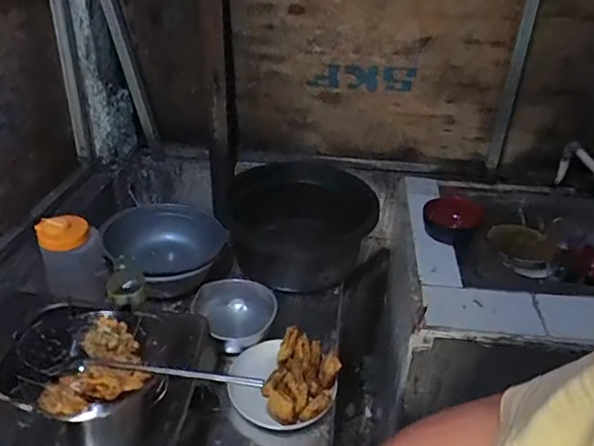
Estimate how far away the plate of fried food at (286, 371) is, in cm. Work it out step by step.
Opposite edges: (229, 371), (339, 371)
True size ≈ 22.6 cm
Size in pixels = 339 - 229 = 110 px
Focal length ≈ 510 px
Distance from the camera = focal length · true size / size in pixels = 510 · 22.6 / 110 = 104.8 cm
